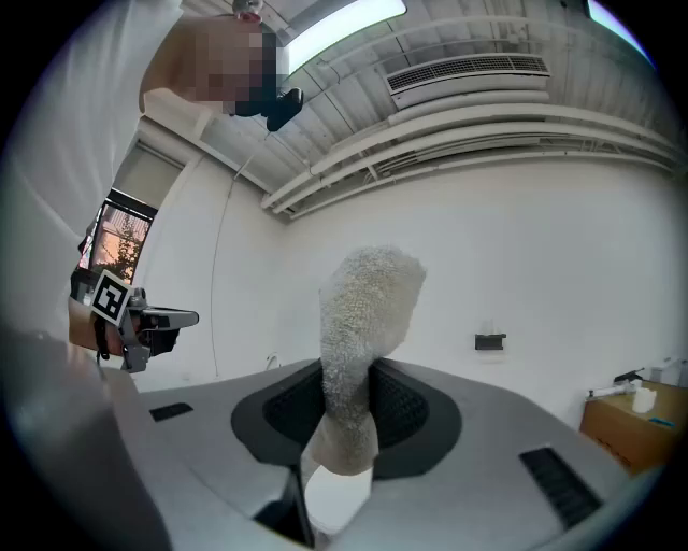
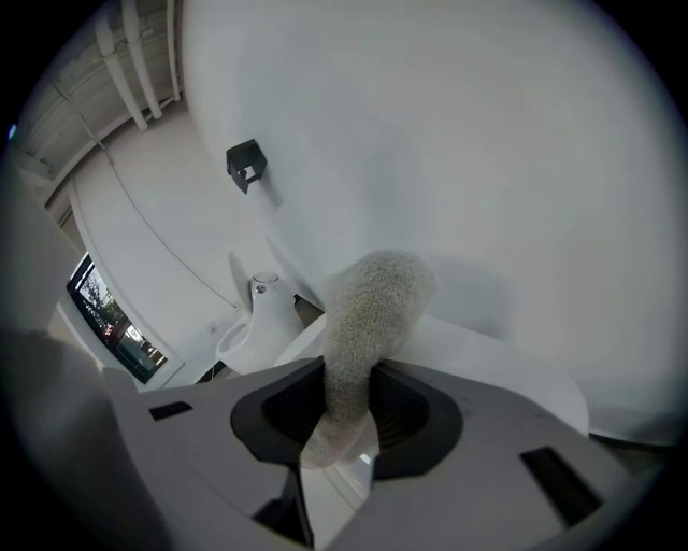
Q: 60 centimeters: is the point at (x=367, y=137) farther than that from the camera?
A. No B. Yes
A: A
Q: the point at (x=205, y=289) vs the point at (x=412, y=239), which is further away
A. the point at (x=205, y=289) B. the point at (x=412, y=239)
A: A
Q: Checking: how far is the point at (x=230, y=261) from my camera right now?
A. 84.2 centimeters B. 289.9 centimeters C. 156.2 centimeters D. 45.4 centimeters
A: A
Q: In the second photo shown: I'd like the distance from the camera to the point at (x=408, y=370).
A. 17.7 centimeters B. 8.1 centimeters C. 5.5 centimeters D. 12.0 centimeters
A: B
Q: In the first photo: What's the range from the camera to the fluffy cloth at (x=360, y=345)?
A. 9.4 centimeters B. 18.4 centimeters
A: A
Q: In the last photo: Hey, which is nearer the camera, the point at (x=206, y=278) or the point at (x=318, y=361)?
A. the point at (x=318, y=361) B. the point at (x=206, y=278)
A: A
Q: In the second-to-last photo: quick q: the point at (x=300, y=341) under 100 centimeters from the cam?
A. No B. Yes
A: A
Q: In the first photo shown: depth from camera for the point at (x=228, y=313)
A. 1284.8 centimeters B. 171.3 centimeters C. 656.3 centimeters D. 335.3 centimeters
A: B
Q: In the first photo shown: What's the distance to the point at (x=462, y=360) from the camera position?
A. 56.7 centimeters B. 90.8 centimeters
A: B
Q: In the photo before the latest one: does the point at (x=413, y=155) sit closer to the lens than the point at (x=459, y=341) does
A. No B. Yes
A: A
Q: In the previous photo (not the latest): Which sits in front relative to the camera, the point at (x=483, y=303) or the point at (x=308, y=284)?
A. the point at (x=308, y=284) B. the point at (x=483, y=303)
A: B
